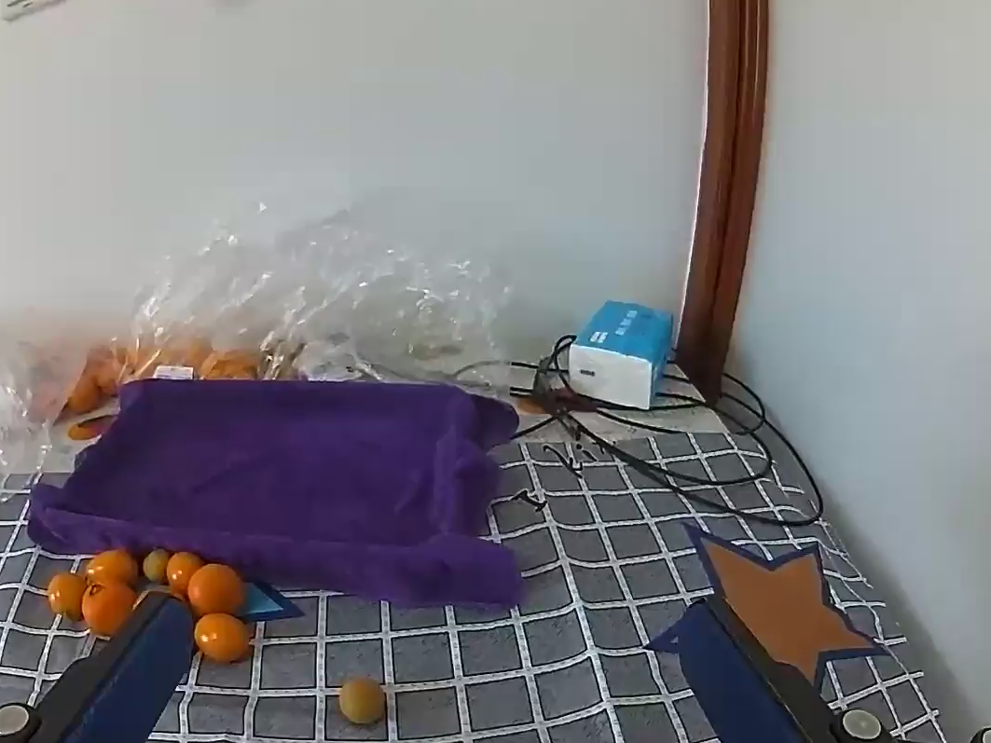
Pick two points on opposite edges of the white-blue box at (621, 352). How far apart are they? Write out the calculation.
Actual span ≈ 9.6 cm
Opposite edges: (574, 339), (665, 365)
Span in pixels = √((665 - 574)² + (365 - 339)²) = 95 px
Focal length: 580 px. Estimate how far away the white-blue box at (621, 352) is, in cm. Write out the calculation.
Distance = focal length × actual span / span in pixels = 580 × 9.6 / 95 = 58.6 cm
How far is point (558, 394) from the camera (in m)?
0.58
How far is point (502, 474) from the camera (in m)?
0.48
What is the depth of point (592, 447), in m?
0.51
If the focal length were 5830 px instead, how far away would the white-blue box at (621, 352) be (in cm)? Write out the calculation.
Distance = focal length × actual span / span in pixels = 5830 × 9.6 / 95 = 589.1 cm
